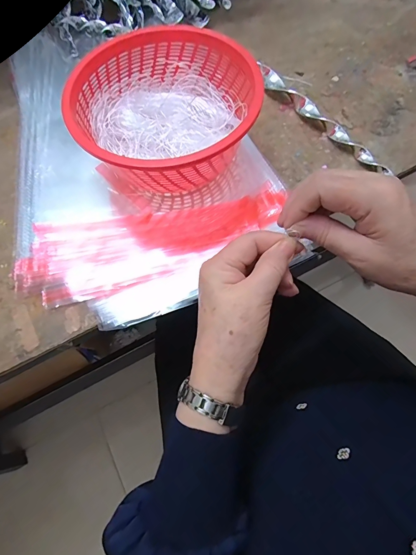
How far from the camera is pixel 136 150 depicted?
342 millimetres

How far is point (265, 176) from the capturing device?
0.356 m

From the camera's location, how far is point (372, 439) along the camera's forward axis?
27.1cm

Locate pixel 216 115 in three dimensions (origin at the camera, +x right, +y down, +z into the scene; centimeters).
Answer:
(0.9, -18.1, 36.3)

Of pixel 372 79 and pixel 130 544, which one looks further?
pixel 372 79

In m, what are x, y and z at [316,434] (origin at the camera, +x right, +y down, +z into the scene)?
(0.095, 0.138, 0.286)

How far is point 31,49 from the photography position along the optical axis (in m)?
0.447

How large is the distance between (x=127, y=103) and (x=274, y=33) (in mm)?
268

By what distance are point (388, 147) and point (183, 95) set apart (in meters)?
0.242

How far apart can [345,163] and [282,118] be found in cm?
9.8

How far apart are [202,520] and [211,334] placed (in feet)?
0.421

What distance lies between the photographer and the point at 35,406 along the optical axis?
84.3 centimetres

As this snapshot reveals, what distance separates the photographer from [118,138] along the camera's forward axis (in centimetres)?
34.6

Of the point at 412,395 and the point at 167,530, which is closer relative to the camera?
the point at 167,530

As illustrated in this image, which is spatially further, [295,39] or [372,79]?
[295,39]

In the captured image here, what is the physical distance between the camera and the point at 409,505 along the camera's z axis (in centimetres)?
21.1

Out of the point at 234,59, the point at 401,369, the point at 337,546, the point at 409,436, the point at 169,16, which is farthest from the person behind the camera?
the point at 169,16

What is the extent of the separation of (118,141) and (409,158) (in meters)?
0.325

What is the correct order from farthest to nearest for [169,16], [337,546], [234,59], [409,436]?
[169,16], [234,59], [409,436], [337,546]

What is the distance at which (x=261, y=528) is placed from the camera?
23.1 cm

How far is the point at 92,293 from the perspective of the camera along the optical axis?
0.310m

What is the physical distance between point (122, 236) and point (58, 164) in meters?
0.127

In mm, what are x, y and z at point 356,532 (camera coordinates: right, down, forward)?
(95, 163, 208)
